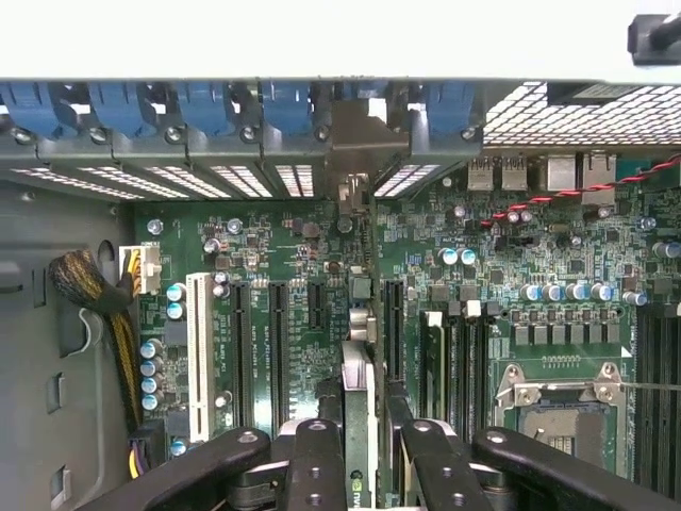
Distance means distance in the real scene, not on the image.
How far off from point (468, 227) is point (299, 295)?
0.325ft

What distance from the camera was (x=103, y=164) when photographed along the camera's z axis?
124 mm

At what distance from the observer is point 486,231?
0.23m

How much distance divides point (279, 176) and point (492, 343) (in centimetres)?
15.4

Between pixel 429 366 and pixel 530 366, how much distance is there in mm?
61

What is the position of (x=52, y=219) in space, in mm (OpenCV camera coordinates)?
(-113, -16, 163)

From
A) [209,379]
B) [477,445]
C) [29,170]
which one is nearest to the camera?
[477,445]

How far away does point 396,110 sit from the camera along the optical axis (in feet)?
0.39

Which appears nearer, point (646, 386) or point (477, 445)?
point (477, 445)

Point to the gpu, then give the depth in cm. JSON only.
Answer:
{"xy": [361, 409], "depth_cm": 13.4}

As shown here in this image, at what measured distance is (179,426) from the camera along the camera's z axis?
0.22 metres

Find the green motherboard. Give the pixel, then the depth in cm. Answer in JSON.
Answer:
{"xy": [532, 250], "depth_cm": 23.2}

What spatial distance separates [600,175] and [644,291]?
82 mm

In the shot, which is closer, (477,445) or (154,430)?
(477,445)

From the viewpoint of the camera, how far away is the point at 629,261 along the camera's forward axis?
9.25 inches

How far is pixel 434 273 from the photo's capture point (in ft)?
0.75

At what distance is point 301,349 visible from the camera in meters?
0.23

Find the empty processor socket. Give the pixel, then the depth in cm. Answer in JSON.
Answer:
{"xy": [559, 409], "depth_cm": 23.3}

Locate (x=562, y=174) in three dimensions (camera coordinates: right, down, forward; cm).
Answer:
(10.8, -4.2, 20.2)

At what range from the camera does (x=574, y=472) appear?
0.276 feet
